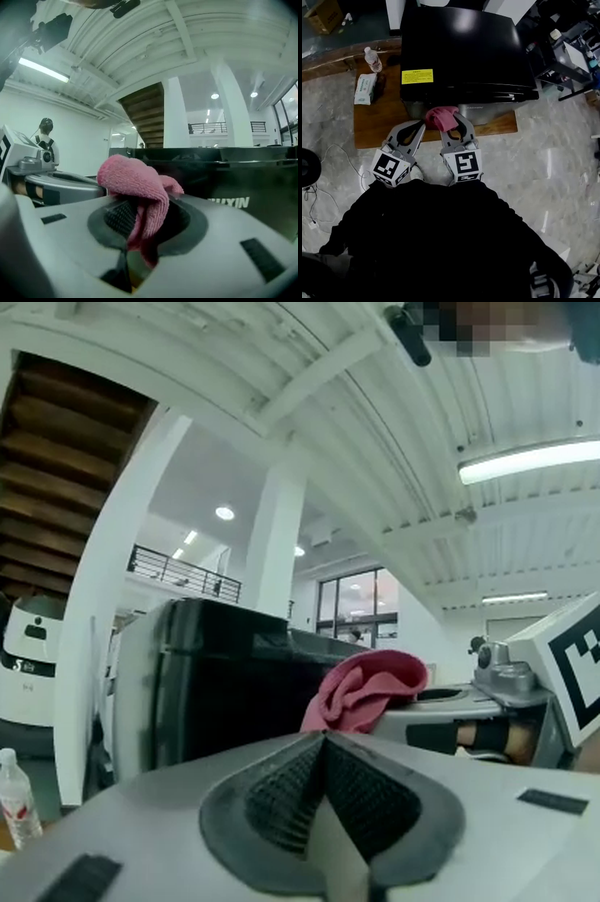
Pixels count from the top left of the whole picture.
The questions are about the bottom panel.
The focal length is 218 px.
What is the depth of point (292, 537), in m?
1.373
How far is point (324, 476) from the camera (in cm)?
172.6
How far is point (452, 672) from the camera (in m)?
4.944
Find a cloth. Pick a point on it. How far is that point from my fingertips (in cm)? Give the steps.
Where the fingertips would meet: at (334, 724), depth ~ 11.0 cm
Cloth: at (364, 686), depth ~ 14.4 cm
Ahead = object depth - fingertip depth = 14.4 - 11.0 = 3.4 cm
Right of the fingertips ~ 2.2 cm
Down from the fingertips ~ -1.1 cm
Straight-line distance = sqrt(ahead**2 + right**2 + down**2) = sqrt(3.4**2 + 2.2**2 + (-1.1)**2) = 4.2 cm
